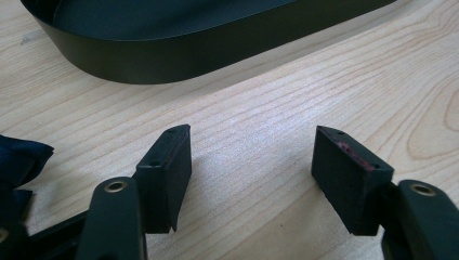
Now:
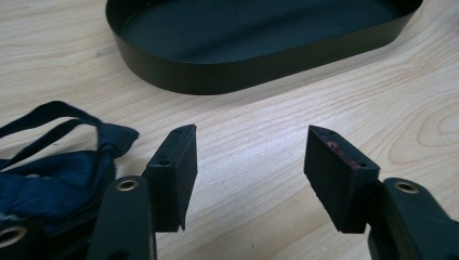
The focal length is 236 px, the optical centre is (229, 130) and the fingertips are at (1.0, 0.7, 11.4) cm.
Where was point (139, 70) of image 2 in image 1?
[74, 58]
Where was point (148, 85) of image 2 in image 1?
[87, 75]
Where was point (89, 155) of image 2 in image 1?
out of view
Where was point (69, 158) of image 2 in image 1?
out of view
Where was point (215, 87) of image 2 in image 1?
[174, 71]
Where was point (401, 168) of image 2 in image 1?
[424, 165]
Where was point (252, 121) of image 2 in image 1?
[222, 115]
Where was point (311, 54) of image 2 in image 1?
[297, 18]
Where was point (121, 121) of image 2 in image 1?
[48, 128]
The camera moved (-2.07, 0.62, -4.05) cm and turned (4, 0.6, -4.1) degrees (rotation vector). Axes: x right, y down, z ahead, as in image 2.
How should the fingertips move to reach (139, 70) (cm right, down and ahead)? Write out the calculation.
In image 1: (74, 58)
Lens distortion: small
With the camera's turn undone = (74, 58) rotated by (-4, -0.6, 4.1) degrees = (79, 64)
Disparity in x = 79 - 139 = -60 px
Pixels from centre = 79 - 229 = -150 px
Depth = (focal length * move right - pixels from centre * move ahead) / disparity = (236 * (-2.07) - (-150) * (-4.05)) / (-60) = (-488.52 - 607.5) / (-60) = -1096.02 / (-60) = 18.3 cm
Right of the camera = (x - centre x) * depth / focal length = (139 - 229) * 18.3 / 236 = -7.0 cm
Down from the camera = (y - centre y) * depth / focal length = (70 - 130) * 18.3 / 236 = -4.7 cm
Offset = (right, down, depth) - fingertips = (-7.0, -4.7, 18.3) - (1.0, 0.7, 11.4) = (-8.0, -5.4, 6.9) cm
Would the fingertips close on that exact spot? no
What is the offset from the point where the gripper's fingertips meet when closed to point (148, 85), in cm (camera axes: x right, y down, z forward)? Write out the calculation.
In image 1: (87, 75)
Lens distortion: small
With the camera's turn undone = (87, 75) rotated by (-4, -0.6, 4.1) degrees = (89, 82)
Disparity in x = 89 - 148 = -59 px
Pixels from centre = 89 - 229 = -140 px
Depth = (focal length * move right - pixels from centre * move ahead) / disparity = (236 * (-2.07) - (-140) * (-4.05)) / (-59) = (-488.52 - 567) / (-59) = -1055.52 / (-59) = 17.9 cm
Right of the camera = (x - centre x) * depth / focal length = (148 - 229) * 17.9 / 236 = -6.1 cm
Down from the camera = (y - centre y) * depth / focal length = (85 - 130) * 17.9 / 236 = -3.4 cm
Offset = (right, down, depth) - fingertips = (-6.1, -3.4, 17.9) - (1.0, 0.7, 11.4) = (-7.1, -4.1, 6.5) cm
Would the fingertips close on that exact spot? no
